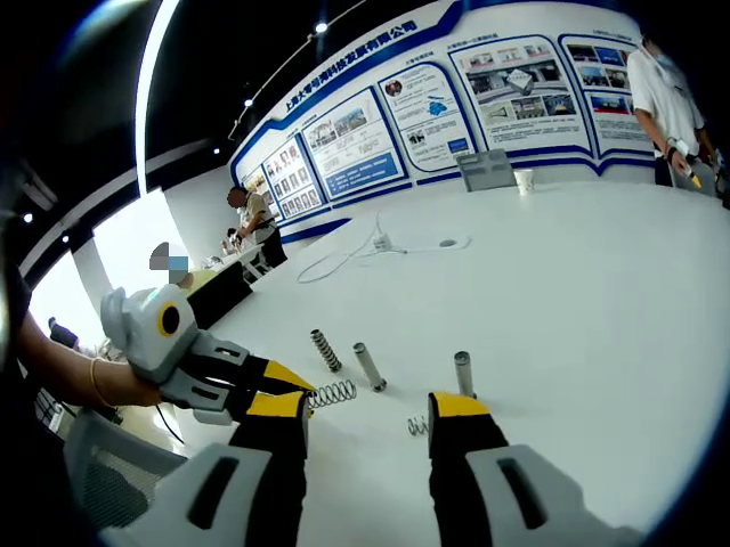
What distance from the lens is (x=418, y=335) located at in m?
0.282

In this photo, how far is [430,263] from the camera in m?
0.449

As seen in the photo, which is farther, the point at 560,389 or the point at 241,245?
the point at 241,245

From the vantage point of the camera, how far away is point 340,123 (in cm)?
225.5

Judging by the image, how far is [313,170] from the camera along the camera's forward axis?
2.872 m

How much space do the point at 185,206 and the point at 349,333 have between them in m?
4.854

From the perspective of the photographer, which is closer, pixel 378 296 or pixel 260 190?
pixel 378 296

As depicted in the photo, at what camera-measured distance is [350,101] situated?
6.644 ft

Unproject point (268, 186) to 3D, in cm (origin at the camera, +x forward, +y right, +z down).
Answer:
(355.6, -169.3, -160.5)

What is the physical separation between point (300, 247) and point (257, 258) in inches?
69.71

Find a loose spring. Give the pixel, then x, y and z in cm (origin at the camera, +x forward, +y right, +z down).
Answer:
(419, 425), at (16.8, 4.1, 11.8)

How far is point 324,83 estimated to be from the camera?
2001mm

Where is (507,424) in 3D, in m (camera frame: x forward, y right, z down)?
(0.140, 0.107, 0.111)

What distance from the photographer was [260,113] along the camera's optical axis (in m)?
2.709

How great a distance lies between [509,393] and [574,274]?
0.218 meters

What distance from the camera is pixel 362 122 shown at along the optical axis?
212.5 cm

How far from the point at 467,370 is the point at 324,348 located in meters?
0.164

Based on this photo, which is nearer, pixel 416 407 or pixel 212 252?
pixel 416 407
